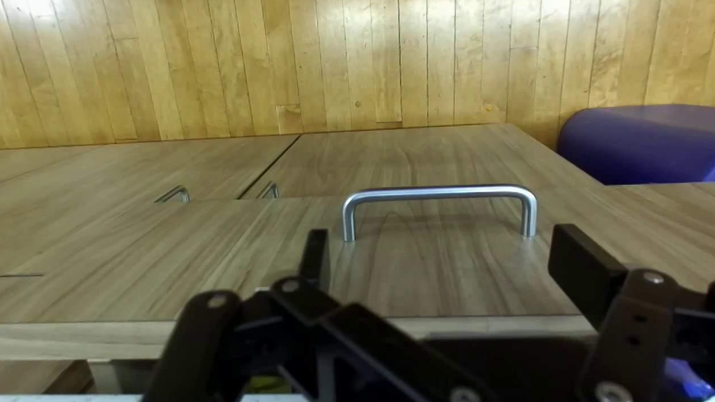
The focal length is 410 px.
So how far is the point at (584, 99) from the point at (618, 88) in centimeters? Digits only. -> 7.2
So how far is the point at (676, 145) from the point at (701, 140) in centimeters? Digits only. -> 2.8
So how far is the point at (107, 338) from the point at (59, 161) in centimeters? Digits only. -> 74.2
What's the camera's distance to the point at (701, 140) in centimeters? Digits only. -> 51.1
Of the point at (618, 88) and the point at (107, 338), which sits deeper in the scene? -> point at (618, 88)
